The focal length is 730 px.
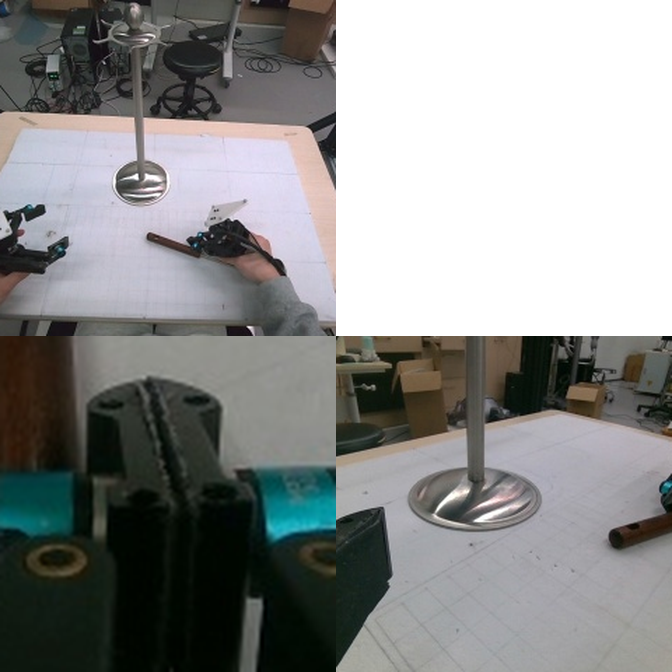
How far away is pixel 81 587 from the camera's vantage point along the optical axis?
6.3 centimetres

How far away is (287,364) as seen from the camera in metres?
0.116

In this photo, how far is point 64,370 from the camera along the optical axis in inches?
3.68

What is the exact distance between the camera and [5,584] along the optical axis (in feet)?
0.208

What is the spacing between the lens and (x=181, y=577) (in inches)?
3.08

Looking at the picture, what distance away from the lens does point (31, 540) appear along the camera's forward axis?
6.9 cm

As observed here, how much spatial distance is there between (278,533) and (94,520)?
1.9 cm

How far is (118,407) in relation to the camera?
0.299 ft

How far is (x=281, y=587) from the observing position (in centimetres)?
6.8

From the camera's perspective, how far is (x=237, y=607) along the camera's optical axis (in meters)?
0.078

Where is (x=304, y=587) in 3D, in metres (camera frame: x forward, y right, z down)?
(0.066, 0.011, 0.007)

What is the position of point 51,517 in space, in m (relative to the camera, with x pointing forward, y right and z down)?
(0.077, -0.013, 0.001)

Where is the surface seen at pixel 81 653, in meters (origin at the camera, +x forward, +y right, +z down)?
(0.056, -0.007, 0.011)

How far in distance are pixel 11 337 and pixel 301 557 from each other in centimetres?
4.7
